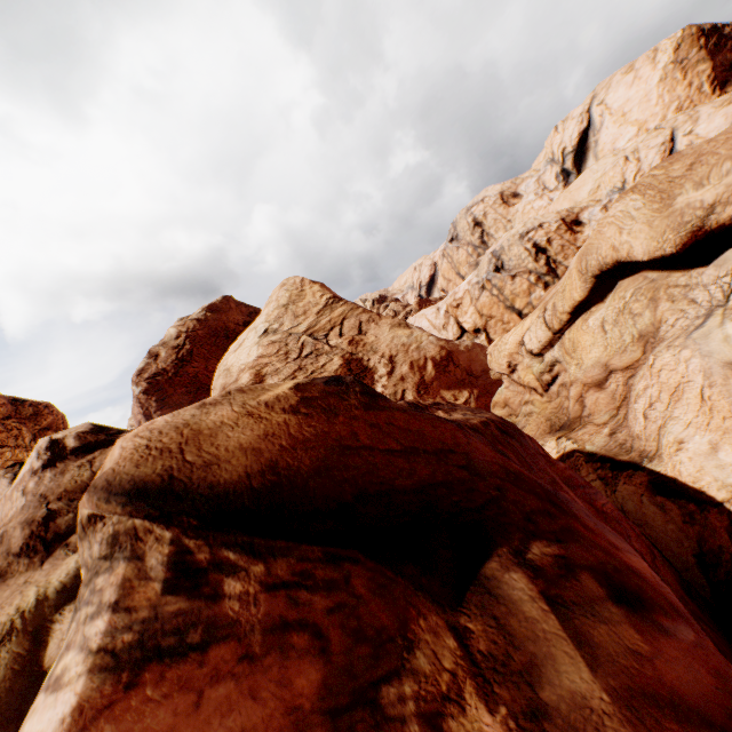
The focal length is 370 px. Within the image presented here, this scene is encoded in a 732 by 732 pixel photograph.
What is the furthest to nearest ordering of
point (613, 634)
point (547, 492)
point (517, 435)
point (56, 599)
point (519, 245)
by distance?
point (519, 245), point (517, 435), point (547, 492), point (56, 599), point (613, 634)

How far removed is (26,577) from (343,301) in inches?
1433

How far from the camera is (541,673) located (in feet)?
11.9

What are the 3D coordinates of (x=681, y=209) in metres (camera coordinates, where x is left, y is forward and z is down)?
(-10.98, 12.75, -5.44)

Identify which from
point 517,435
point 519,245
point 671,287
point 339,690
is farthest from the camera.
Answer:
point 519,245

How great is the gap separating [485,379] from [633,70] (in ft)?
230

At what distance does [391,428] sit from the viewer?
5863mm

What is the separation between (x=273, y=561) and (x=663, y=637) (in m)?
4.49

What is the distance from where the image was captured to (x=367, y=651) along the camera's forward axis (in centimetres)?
383

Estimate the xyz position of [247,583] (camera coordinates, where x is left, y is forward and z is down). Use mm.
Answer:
(1294, 4000, 2381)

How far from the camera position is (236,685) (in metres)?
3.27

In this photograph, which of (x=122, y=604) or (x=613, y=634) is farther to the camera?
(x=613, y=634)

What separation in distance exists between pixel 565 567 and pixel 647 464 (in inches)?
439

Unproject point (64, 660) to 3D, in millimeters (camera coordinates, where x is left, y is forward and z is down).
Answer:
(2612, 3172, 2552)

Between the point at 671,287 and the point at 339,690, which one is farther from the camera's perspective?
the point at 671,287

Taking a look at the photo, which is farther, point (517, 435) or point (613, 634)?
point (517, 435)

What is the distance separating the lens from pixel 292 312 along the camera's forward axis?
39.8m

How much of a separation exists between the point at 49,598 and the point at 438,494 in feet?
17.8

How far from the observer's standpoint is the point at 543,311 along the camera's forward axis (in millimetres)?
20641

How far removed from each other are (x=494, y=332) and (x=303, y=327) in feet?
95.5

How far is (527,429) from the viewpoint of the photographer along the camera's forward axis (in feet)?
74.1

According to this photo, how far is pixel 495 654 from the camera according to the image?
381 centimetres

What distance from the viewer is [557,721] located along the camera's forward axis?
3.35 metres
